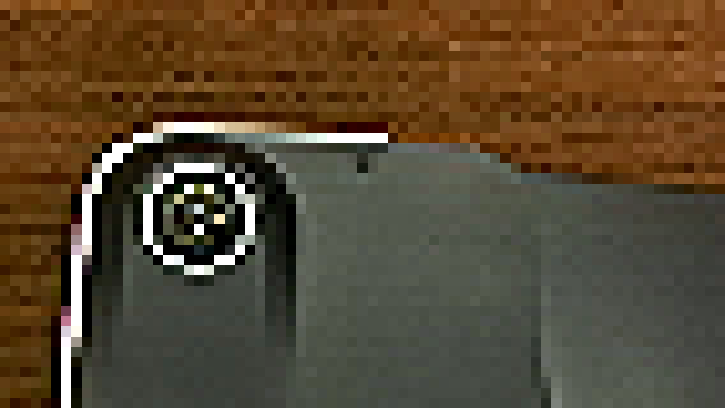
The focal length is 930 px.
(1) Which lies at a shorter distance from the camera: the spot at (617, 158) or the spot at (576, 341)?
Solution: the spot at (576, 341)
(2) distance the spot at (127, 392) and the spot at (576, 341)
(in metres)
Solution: roughly 0.233 m
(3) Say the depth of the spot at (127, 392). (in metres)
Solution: roughly 0.421 m
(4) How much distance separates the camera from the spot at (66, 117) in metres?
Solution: roughly 0.736 m
